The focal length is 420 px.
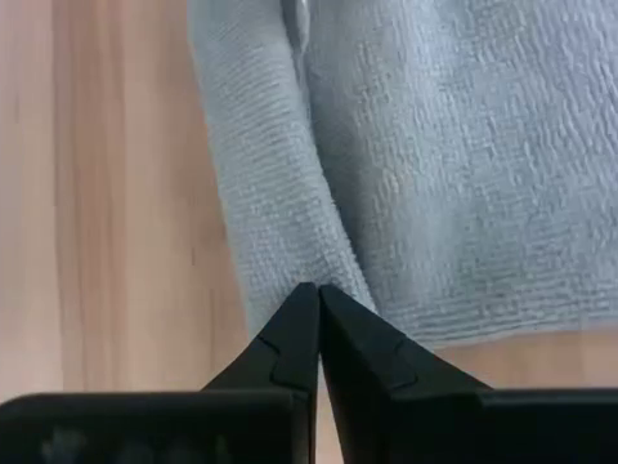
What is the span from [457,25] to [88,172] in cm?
13.4

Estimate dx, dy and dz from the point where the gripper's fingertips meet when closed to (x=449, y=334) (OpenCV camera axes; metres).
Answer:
(0.032, 0.008, 0.003)

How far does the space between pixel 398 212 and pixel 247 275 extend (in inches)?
1.77

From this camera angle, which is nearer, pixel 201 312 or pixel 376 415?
pixel 376 415

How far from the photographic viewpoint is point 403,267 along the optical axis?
11.5cm

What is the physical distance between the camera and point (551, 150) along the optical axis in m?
0.111

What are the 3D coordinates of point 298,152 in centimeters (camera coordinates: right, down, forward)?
(-0.3, -2.2, 11.5)

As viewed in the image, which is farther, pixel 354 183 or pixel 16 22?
pixel 16 22

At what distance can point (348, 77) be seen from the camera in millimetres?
122

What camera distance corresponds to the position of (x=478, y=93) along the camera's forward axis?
0.117m

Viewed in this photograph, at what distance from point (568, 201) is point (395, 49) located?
0.061 meters

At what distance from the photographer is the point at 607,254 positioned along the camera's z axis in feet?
0.347

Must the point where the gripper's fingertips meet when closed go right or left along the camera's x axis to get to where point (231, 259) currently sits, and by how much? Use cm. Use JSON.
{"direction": "left", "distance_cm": 3.1}

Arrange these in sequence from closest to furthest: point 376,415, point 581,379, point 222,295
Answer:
point 376,415 < point 581,379 < point 222,295

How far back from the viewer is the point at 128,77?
0.501 ft

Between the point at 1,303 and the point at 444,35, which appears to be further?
the point at 1,303

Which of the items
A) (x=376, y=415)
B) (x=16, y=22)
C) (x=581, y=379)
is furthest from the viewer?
(x=16, y=22)

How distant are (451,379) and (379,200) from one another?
0.205 ft

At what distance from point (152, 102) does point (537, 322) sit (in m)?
0.140

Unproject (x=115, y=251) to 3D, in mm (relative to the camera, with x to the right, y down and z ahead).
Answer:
(-69, 7, 145)

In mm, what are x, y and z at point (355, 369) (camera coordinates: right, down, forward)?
(8, 25, 75)

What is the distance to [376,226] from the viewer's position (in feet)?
0.383

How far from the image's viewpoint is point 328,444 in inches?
4.69

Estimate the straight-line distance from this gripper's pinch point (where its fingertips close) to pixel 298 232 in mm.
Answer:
21

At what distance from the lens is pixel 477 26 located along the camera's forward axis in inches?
4.65

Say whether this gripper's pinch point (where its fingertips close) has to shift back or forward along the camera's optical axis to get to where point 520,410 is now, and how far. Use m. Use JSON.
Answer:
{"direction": "back", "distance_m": 0.074}

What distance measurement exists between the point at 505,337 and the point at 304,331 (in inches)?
2.43
